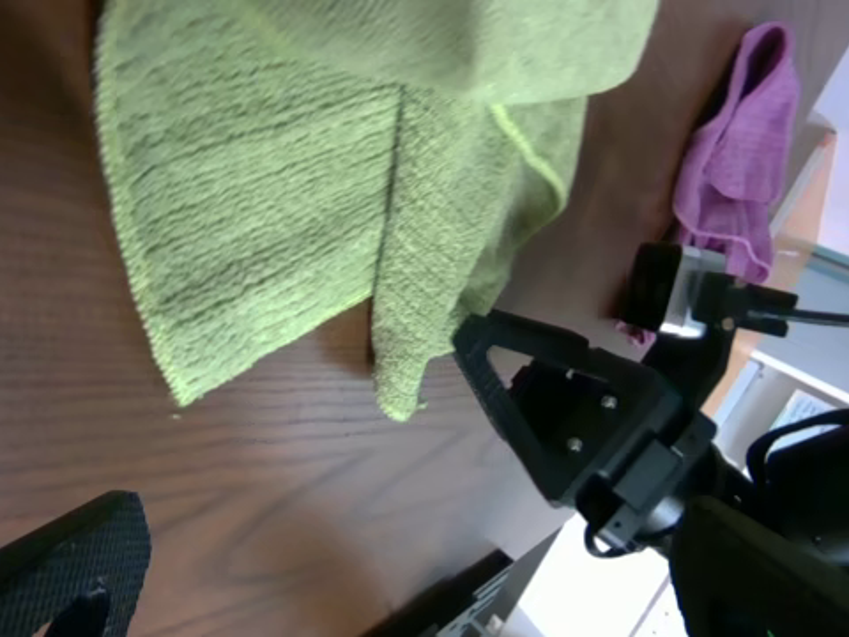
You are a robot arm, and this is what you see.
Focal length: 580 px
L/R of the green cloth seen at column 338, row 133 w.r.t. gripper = Left
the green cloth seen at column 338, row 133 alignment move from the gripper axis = Left: 0.8 inches, up: 1.8 inches
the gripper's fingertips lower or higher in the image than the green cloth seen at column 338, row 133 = Lower
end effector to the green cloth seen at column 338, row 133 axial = 4.5 inches
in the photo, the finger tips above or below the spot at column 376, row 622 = Above
